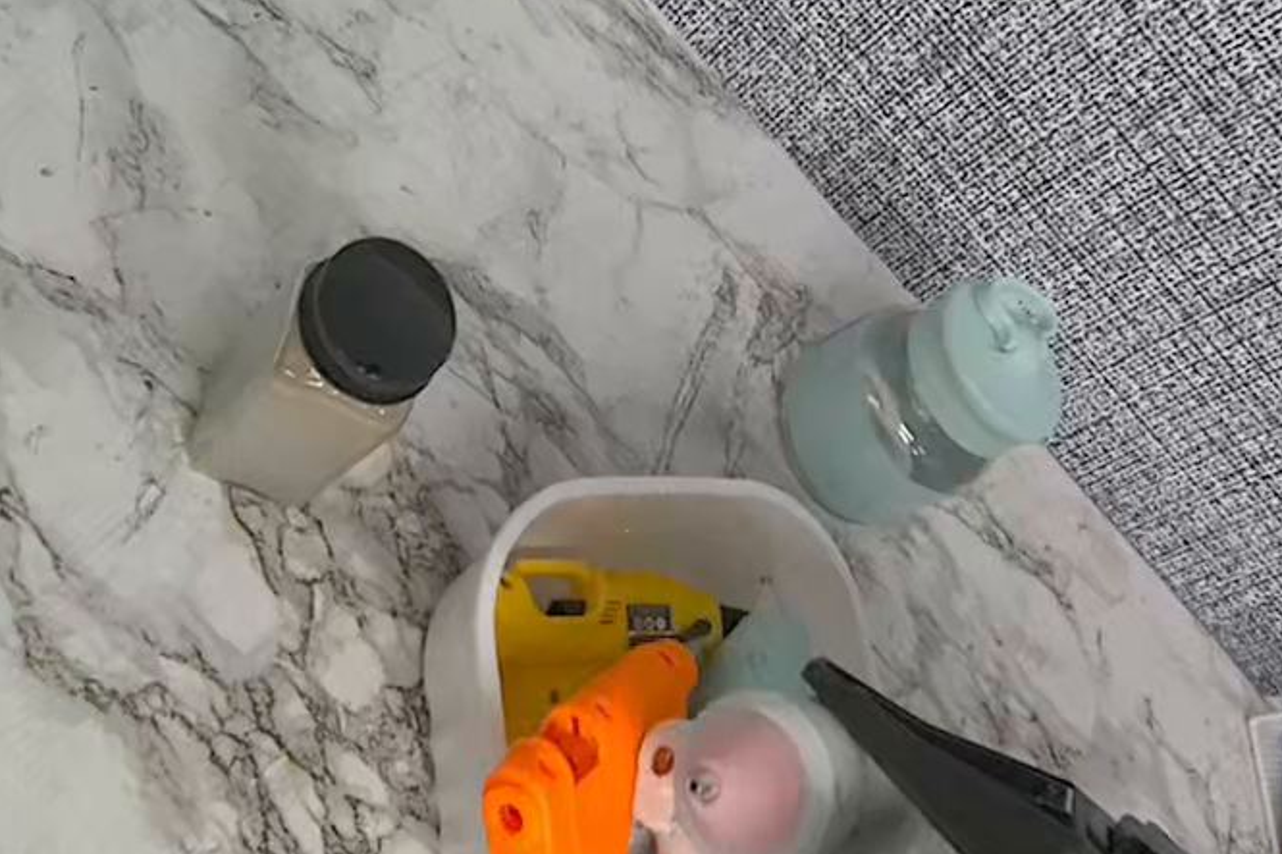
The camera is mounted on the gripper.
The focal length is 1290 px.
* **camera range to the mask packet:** Not in this picture
* **black lid pixel:** column 332, row 386
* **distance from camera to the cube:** Not found
